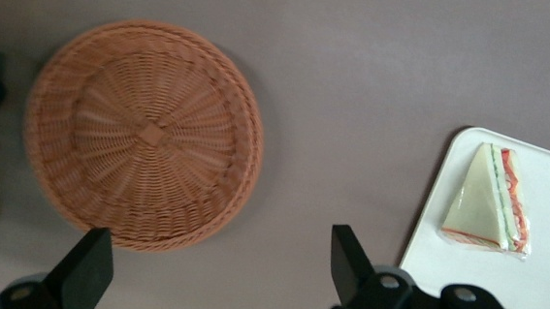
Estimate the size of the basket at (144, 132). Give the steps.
Actual size ~ 29.2 cm
Edges: (92, 31), (197, 241)
Size in pixels = sqrt((197 - 92)**2 + (241 - 31)**2) = 235 px
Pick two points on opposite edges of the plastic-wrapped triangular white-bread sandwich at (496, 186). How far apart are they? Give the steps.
Actual size ~ 13.7 cm
Edges: (484, 246), (505, 148)
Size in pixels = sqrt((505 - 484)**2 + (246 - 148)**2) = 100 px
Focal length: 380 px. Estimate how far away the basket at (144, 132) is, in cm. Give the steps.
Depth = focal length * actual size / size in pixels = 380 * 29.2 / 235 = 47.2 cm
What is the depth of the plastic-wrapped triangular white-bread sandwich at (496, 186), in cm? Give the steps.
Depth = focal length * actual size / size in pixels = 380 * 13.7 / 100 = 52.1 cm
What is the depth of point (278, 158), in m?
0.525
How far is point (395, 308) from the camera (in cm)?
9.4
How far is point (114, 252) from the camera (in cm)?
54.3
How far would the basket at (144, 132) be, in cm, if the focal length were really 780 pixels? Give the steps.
Depth = focal length * actual size / size in pixels = 780 * 29.2 / 235 = 96.9 cm
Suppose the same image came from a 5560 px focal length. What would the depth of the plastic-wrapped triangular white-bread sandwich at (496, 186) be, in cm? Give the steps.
Depth = focal length * actual size / size in pixels = 5560 * 13.7 / 100 = 761.7 cm
